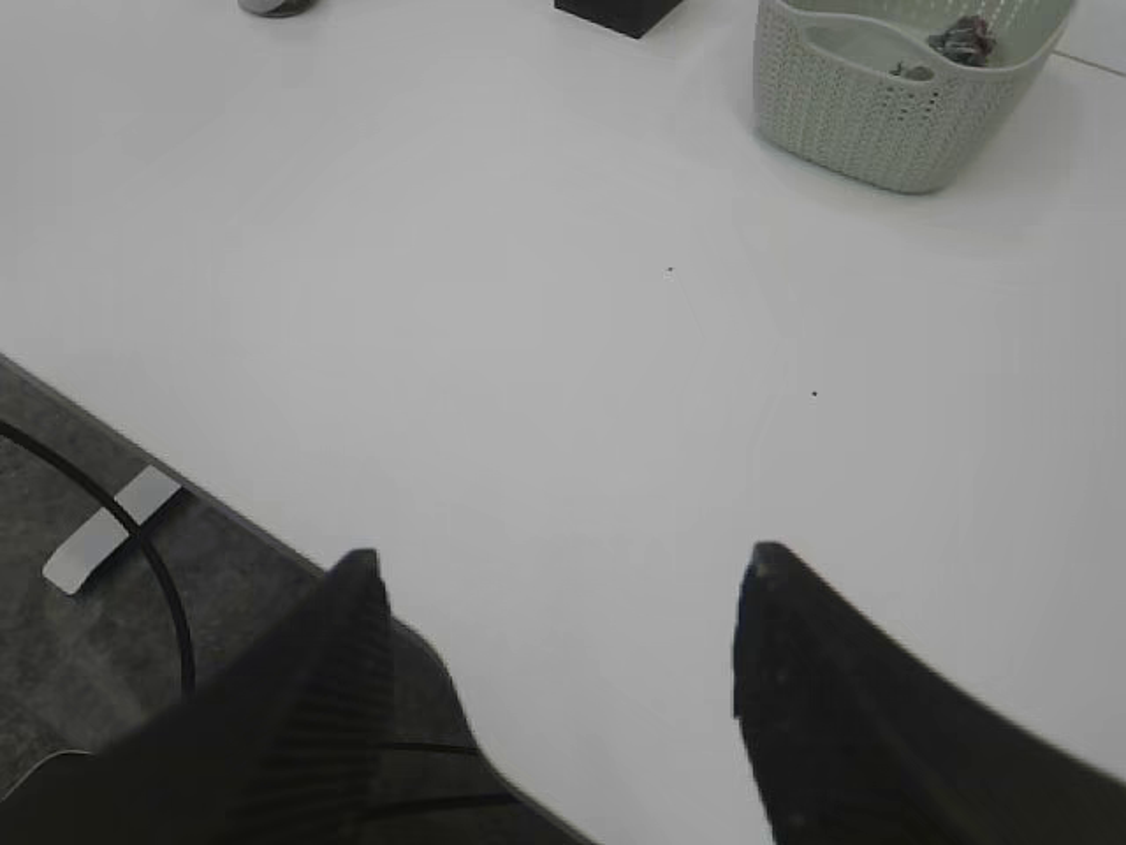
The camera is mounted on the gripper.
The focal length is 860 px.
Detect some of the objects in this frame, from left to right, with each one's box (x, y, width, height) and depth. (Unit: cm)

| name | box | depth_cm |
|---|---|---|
| gray plastic basket | [755, 0, 320, 194] | 45.8 |
| dark crumpled object | [927, 16, 69, 51] | 56.1 |

